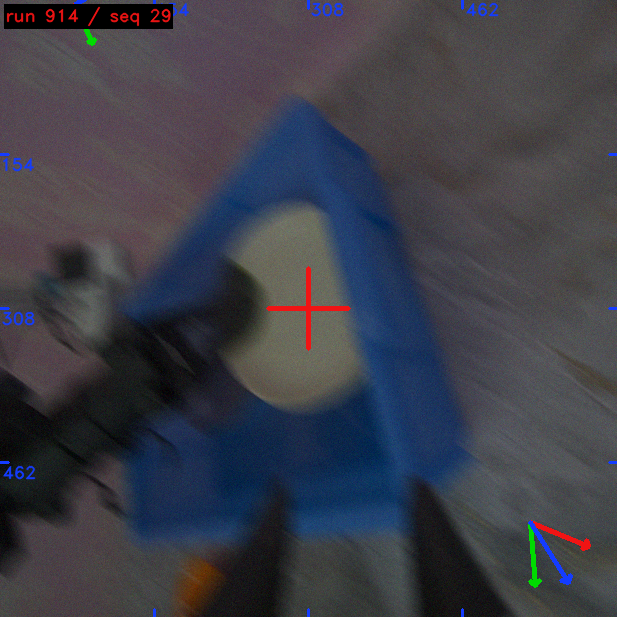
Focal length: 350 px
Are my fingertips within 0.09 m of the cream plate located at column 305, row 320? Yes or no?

No.

